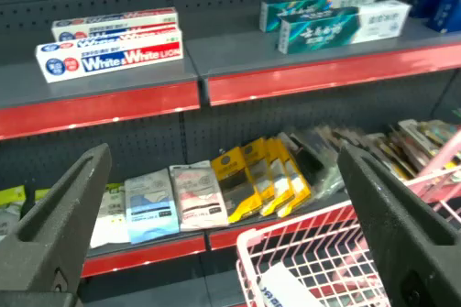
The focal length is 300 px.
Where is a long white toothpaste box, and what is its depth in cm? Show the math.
Position in the image: (75, 59)
Edge pixels: (39, 64), (181, 43)
Apparent size = √((181 − 39)² + (64 − 43)²) = 144 px
Actual size ≈ 21.2 cm
Distance = focal length × actual size ÷ apparent size = 300 × 21.2 ÷ 144 = 44.2 cm
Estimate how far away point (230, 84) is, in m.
0.437
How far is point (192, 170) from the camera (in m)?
0.829
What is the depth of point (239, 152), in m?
0.861
